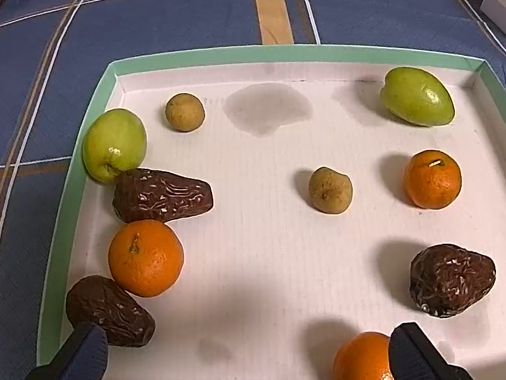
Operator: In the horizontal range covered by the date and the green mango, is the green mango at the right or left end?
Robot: Right
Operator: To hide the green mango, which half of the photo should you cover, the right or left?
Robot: Right
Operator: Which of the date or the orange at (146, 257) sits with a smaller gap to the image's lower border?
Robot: The orange
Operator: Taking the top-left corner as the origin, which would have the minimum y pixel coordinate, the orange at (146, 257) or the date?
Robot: The date
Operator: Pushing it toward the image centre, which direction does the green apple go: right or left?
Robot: Right
